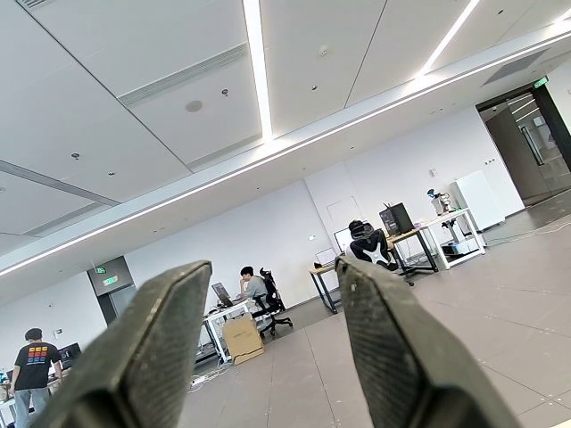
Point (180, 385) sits 7.2 cm from the camera.
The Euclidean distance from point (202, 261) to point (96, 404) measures 4.7 cm.
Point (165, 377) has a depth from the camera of 6.6 cm.
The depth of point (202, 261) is 9.1 cm.
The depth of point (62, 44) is 142.7 cm.
